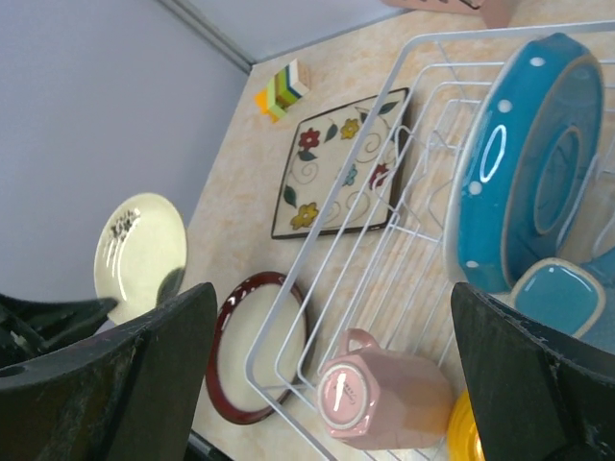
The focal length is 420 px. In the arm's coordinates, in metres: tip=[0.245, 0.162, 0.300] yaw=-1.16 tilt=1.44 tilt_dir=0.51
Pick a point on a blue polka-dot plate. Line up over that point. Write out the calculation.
Blue polka-dot plate: at (514, 155)
Going straight down, the gripper lands at: (543, 397)
Gap right in the picture: about 0.057 m (as if seen from straight overhead; perspective puts the point's pixel left of the landing spot)
Gap up in the picture: about 0.101 m
Picture right, in the arm's axes = (cos(yaw), sin(yaw)) = (cos(-1.16), sin(-1.16)) = (0.399, -0.917)
Picture up, in the arm's axes = (-sin(yaw), cos(yaw)) = (0.917, 0.399)
Move = gap right * picture right + gap up * picture up = 0.057 * (0.399, -0.917) + 0.101 * (0.917, 0.399) = (0.115, -0.012) m
New position = tip + move = (0.245, 0.162) + (0.115, -0.012) = (0.360, 0.150) m
Distance to move = sqrt(0.115^2 + (-0.012)^2) = 0.116 m
Lined up already (within 0.02 m)? 0.116 >= 0.02, so no
